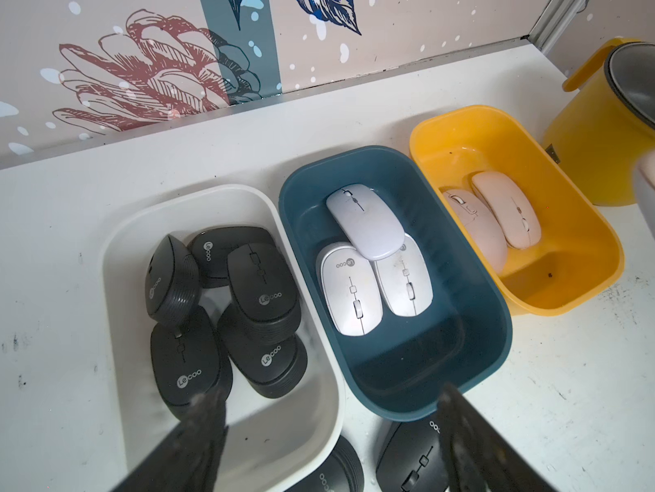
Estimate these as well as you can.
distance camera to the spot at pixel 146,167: 0.364 m
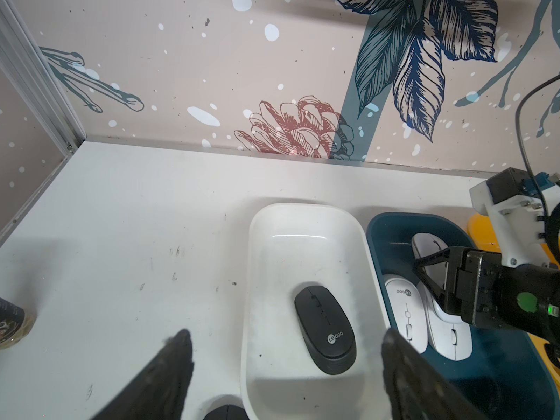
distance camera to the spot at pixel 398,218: 0.364 m
